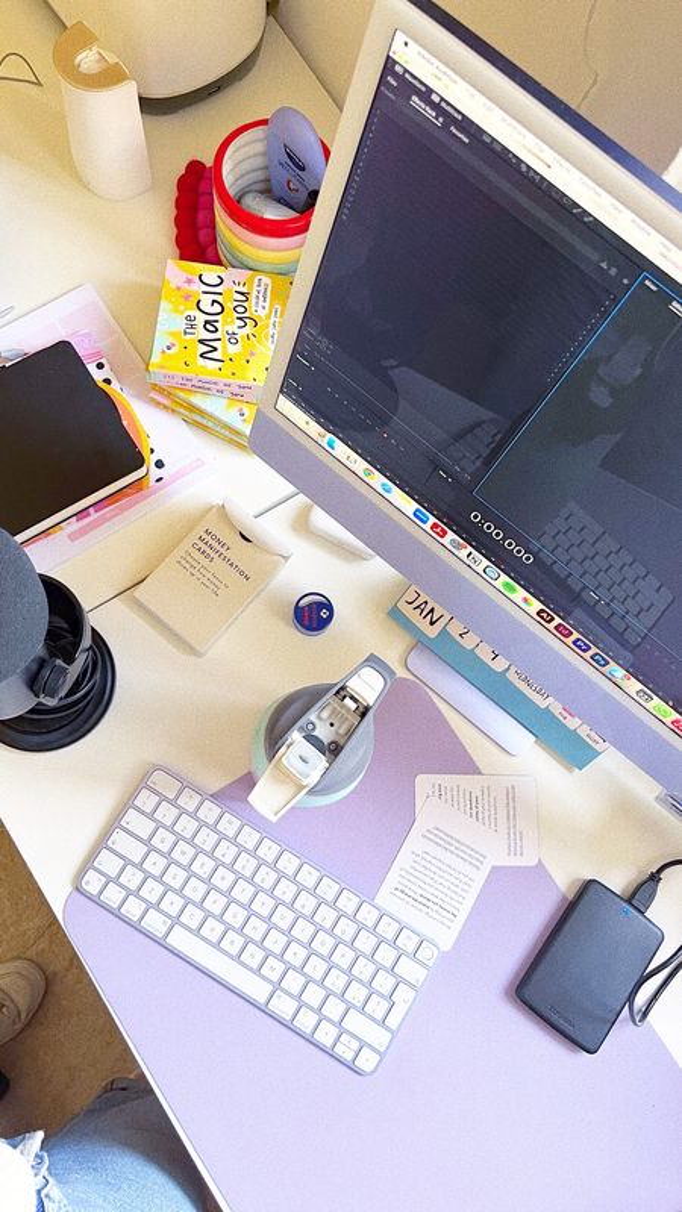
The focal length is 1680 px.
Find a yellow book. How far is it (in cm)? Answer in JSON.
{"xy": [217, 329], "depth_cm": 143.3}
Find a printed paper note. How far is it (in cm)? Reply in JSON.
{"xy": [488, 811], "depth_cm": 137.5}
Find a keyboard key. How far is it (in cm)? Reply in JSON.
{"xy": [220, 964], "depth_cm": 130.8}
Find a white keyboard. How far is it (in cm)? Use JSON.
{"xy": [258, 918], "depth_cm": 132.2}
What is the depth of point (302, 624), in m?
1.394
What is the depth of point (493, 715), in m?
1.389
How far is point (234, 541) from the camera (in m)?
1.407
